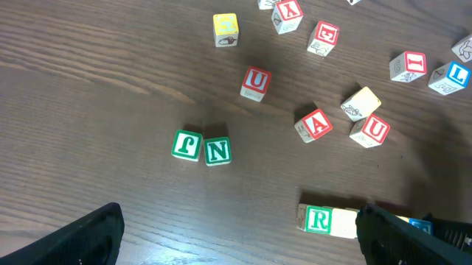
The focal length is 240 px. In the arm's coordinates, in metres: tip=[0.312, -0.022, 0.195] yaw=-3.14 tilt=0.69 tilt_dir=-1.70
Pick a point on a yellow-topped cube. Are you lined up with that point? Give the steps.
Yellow-topped cube: pixel (225, 26)
Spot straight below the gripper: (217, 198)
Gap right in the image ≈ 0.002 m
Gap up in the image ≈ 0.214 m
Image right, in the arm's axes = (cos(yaw), sin(yaw)) = (cos(-3.14), sin(-3.14)) = (-1.000, -0.002)
Image up, in the arm's axes = (-sin(yaw), cos(yaw)) = (0.002, -1.000)
Move = gap right · image right + gap up · image up = 0.002 · (-1.000, -0.002) + 0.214 · (0.002, -1.000) = (-0.002, -0.214) m
New position = tip + move = (0.312, -0.022) + (-0.002, -0.214) = (0.310, -0.236) m
Distance to move = √((-0.002)² + (-0.214)²) = 0.214 m
Lined up (within 0.02 m)? 0.214 ≥ 0.02, so no
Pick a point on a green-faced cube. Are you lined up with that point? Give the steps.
Green-faced cube: pixel (187, 140)
Spot straight below the gripper: (217, 198)
Gap right in the image ≈ -0.037 m
Gap up in the image ≈ 0.065 m
Image right, in the arm's axes = (cos(yaw), sin(yaw)) = (cos(-3.14), sin(-3.14)) = (-1.000, -0.002)
Image up, in the arm's axes = (-sin(yaw), cos(yaw)) = (0.002, -1.000)
Move = gap right · image right + gap up · image up = -0.037 · (-1.000, -0.002) + 0.065 · (0.002, -1.000) = (0.037, -0.065) m
New position = tip + move = (0.312, -0.022) + (0.037, -0.065) = (0.349, -0.087) m
Distance to move = √(0.037² + (-0.065)²) = 0.075 m
Lined up (within 0.02 m)? 0.075 ≥ 0.02, so no
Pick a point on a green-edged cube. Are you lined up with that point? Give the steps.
Green-edged cube: pixel (313, 216)
Spot straight below the gripper: (217, 198)
Gap right in the image ≈ 0.108 m
Gap up in the image ≈ -0.018 m
Image right, in the arm's axes = (cos(yaw), sin(yaw)) = (cos(-3.14), sin(-3.14)) = (-1.000, -0.002)
Image up, in the arm's axes = (-sin(yaw), cos(yaw)) = (0.002, -1.000)
Move = gap right · image right + gap up · image up = 0.108 · (-1.000, -0.002) + (-0.018) · (0.002, -1.000) = (-0.108, 0.018) m
New position = tip + move = (0.312, -0.022) + (-0.108, 0.018) = (0.204, -0.004) m
Distance to move = √((-0.108)² + 0.018²) = 0.109 m
Lined up (within 0.02 m)? 0.109 ≥ 0.02, so no
